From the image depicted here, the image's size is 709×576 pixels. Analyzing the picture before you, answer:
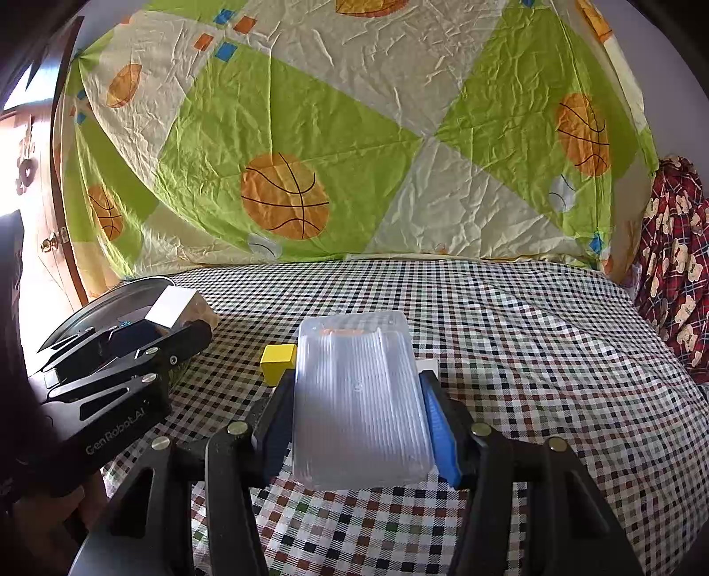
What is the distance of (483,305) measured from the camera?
0.320 metres

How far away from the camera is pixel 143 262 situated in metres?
0.502

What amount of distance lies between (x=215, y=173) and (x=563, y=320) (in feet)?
1.904

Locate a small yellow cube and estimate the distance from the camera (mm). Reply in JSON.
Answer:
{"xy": [277, 361], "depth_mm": 214}

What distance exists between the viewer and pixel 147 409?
77mm

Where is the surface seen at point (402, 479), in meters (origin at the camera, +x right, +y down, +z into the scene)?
(0.016, 0.062, 0.082)

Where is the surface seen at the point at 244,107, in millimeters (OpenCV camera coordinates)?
(-187, -326, 333)

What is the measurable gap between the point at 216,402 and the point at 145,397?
14.7 cm

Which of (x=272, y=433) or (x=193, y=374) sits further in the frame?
(x=193, y=374)

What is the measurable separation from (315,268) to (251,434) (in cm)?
41.3

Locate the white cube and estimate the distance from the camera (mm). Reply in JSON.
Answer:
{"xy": [170, 305], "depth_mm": 146}

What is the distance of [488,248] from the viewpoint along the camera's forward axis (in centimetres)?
42.2

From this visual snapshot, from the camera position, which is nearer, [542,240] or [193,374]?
[193,374]

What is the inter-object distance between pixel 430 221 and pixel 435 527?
0.408 metres

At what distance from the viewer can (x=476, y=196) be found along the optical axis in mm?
381

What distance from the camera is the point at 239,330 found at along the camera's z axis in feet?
1.020

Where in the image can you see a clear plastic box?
(359, 398)

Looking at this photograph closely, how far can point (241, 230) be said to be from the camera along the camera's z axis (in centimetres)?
46.2

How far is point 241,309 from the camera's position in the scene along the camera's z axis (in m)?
0.357

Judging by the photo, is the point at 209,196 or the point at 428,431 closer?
the point at 428,431
